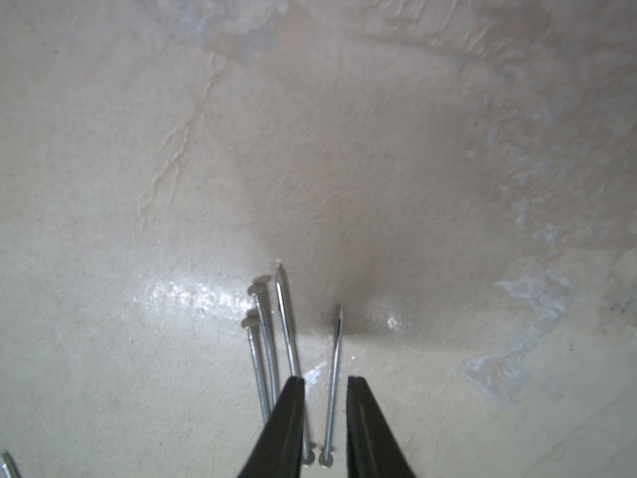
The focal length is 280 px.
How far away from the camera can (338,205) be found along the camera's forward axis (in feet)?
0.34

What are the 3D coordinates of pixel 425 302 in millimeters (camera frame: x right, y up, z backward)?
(44, -24, -113)

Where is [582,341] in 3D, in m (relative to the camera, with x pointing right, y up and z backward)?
(0.114, -0.041, -0.116)

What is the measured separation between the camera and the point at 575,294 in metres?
0.11

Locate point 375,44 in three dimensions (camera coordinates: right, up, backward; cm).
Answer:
(1.9, 5.9, -8.9)

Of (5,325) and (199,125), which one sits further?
(5,325)

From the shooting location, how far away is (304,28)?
3.47 inches

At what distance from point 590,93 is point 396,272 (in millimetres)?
86

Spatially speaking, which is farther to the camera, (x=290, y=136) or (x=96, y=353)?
(x=96, y=353)

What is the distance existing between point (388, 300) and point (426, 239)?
2.7 centimetres

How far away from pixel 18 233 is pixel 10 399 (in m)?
0.08

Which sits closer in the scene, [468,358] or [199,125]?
[199,125]

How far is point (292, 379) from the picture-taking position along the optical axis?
0.304ft

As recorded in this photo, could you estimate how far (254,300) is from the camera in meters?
0.11

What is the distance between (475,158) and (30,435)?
8.90 inches

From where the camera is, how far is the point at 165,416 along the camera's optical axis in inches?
5.14

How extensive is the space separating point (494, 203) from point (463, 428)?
100 millimetres

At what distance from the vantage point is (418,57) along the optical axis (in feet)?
0.29

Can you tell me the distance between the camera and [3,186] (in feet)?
0.34

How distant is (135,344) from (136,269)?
3.3 centimetres

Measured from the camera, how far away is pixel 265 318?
0.375 feet
